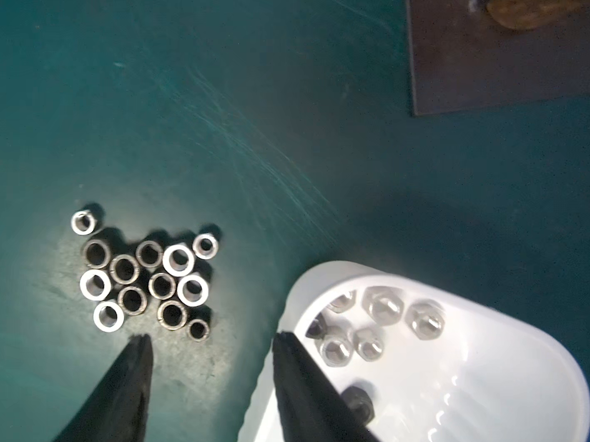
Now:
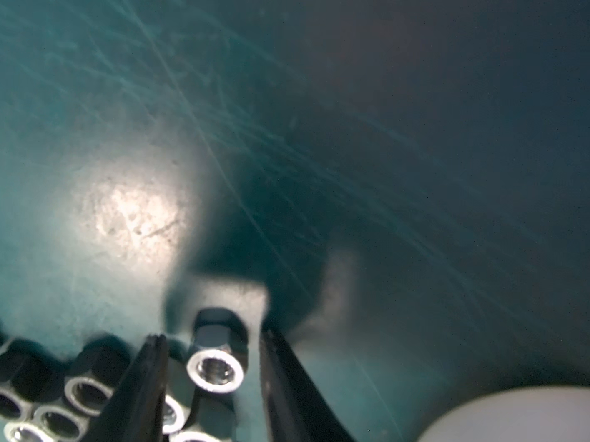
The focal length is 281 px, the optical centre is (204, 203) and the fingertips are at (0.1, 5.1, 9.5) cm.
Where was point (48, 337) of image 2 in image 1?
[128, 229]
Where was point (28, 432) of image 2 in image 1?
[96, 278]
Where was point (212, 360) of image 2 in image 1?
[205, 240]
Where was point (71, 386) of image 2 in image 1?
[142, 246]
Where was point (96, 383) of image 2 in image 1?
[155, 245]
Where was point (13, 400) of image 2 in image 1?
[105, 250]
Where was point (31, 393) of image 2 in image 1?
[113, 251]
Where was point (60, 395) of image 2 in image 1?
[132, 251]
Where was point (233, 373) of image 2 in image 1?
[213, 247]
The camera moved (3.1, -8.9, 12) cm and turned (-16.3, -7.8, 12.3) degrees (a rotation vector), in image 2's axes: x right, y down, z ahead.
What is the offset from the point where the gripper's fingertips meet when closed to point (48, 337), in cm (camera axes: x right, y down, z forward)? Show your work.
Same point in image 1: (128, 229)
Lens distortion: small
Corrected for the turn = (128, 229) rotated by (16.3, 7.8, -12.3) degrees = (166, 161)
Shift in y = 161 - 337 = -176 px
Pixels from centre = 161 - 203 = -42 px
Depth = (focal length * move down - pixels from centre * move ahead) / shift = (281 * (-8.9) - (-42) * 12) / (-176) = (-2500.9 - (-504)) / (-176) = -1996.9 / (-176) = 11.3 cm
Right of the camera: about -6.2 cm
Down from the camera: about 5.1 cm
From the fingertips = (right, down, depth) - fingertips = (-6.2, 5.1, 11.3) - (0.1, 5.1, 9.5) = (-6.3, 0.0, 1.8) cm
Between the fingers? no
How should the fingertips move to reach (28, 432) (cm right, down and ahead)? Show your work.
Same point in image 1: (96, 278)
Lens distortion: small
Corrected for the turn = (96, 278) rotated by (16.3, 7.8, -12.3) degrees = (150, 211)
Shift in y = 211 - 432 = -221 px
Pixels from centre = 211 - 203 = 8 px
Depth = (focal length * move down - pixels from centre * move ahead) / shift = (281 * (-8.9) - 8 * 12) / (-221) = (-2500.9 - 96) / (-221) = -2596.9 / (-221) = 11.8 cm
Right of the camera: about -7.4 cm
Down from the camera: about 9.0 cm
From the fingertips = (right, down, depth) - fingertips = (-7.4, 9.0, 11.8) - (0.1, 5.1, 9.5) = (-7.5, 3.9, 2.3) cm
Between the fingers? no
